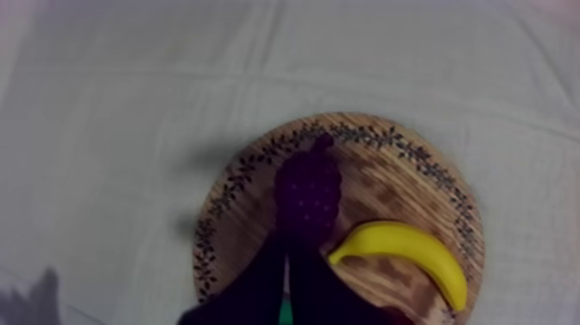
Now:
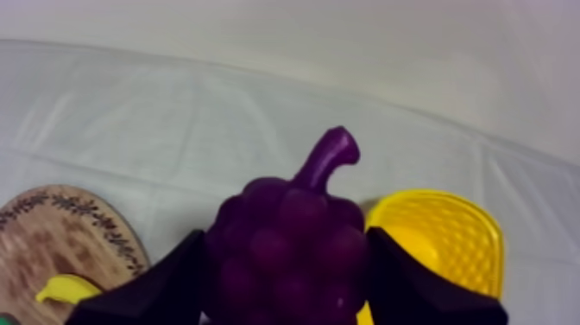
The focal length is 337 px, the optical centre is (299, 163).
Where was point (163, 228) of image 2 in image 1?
[474, 153]
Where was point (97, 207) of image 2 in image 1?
[401, 135]
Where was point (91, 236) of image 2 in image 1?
[398, 170]
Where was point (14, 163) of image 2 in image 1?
[242, 92]
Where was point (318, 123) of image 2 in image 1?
[566, 49]
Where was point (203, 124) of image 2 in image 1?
[481, 42]
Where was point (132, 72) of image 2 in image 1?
out of view
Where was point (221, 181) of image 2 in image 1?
[514, 102]
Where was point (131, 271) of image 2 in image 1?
[454, 205]
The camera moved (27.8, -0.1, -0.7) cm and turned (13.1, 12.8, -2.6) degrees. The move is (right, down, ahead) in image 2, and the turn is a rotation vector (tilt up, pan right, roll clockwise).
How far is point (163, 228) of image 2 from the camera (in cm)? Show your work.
Match in image 1: (474, 153)
Lens distortion: too large to triangulate
Estimated depth ≈ 37.4 cm
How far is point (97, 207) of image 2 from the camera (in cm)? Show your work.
Match in image 1: (401, 135)
Lens distortion: too large to triangulate
Estimated depth ≈ 35.8 cm
